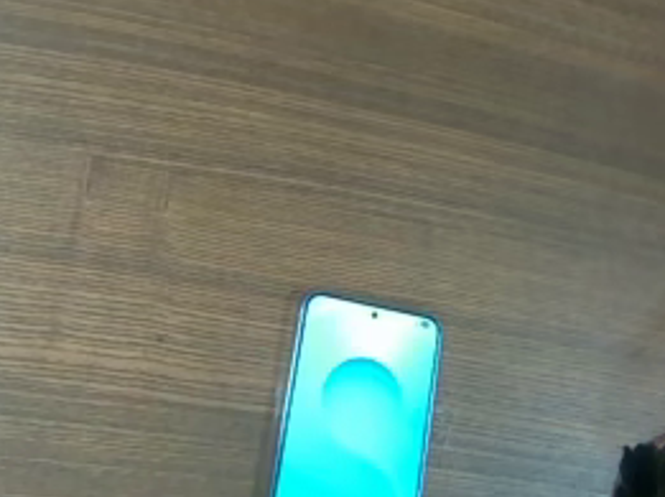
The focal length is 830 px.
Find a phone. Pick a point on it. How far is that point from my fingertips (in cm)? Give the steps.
Where the fingertips would meet: at (243, 488), depth ≈ 9.5 cm
Phone: at (347, 475), depth ≈ 37.3 cm
Ahead = object depth − fingertip depth = 37.3 − 9.5 = 27.8 cm
Right of the fingertips ≈ 4.4 cm
Down from the fingertips ≈ 9.2 cm
Straight-line distance = √(ahead² + right² + down²) = √(27.8² + 4.4² + 9.2²) = 29.6 cm
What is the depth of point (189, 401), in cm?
36.9
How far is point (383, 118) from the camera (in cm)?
42.0
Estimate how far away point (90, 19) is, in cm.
39.0
